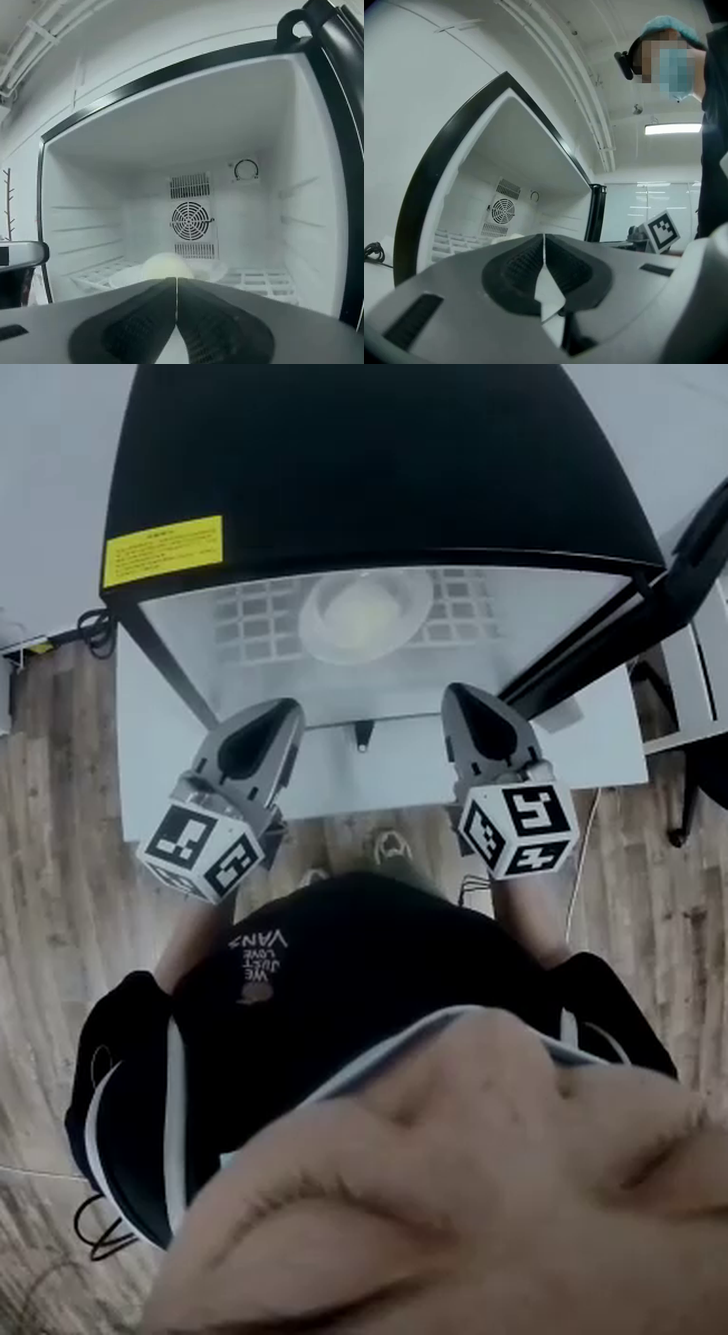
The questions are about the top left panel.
How wide must the gripper open to fit around the round fan grille near (191, 221) in centimetres?
=> 8.1 cm
For this image, determine the depth of the round fan grille near (191, 221). Report lengths in centimetres.
=> 34.1 cm
